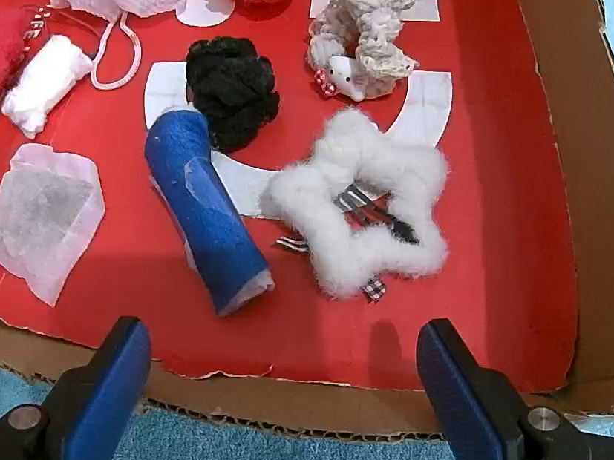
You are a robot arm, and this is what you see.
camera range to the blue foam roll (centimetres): 14.6
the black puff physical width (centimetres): 3.1
